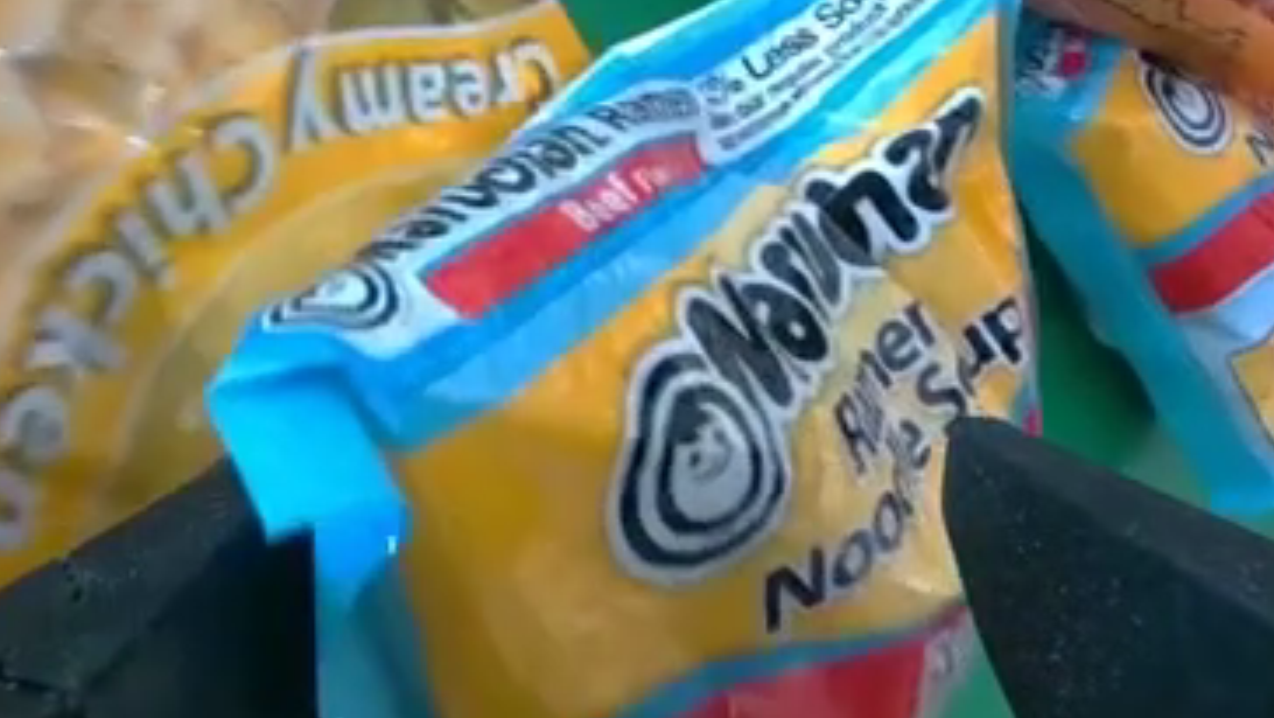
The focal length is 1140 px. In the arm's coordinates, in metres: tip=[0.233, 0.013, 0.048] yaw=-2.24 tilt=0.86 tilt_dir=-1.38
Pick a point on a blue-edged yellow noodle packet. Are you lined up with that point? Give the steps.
Blue-edged yellow noodle packet: pixel (715, 432)
Going straight down, the gripper lands at: (653, 464)
Gap right in the image ≈ -0.005 m (measured in the arm's xy plane; from this camera angle, the point appears right of the landing spot)
Gap up in the image ≈ 0.001 m
Image right, in the arm's axes = (cos(yaw), sin(yaw)) = (cos(-2.24), sin(-2.24)) = (-0.620, -0.784)
Image up, in the arm's axes = (-sin(yaw), cos(yaw)) = (0.784, -0.620)
Move = gap right · image right + gap up · image up = -0.005 · (-0.620, -0.784) + 0.001 · (0.784, -0.620) = (0.004, 0.003) m
Goal = tip + move = (0.233, 0.013) + (0.004, 0.003) = (0.237, 0.016) m
Distance to move = √(0.004² + 0.003²) = 0.005 m
Lined up (within 0.02 m)? 0.005 < 0.02, so yes
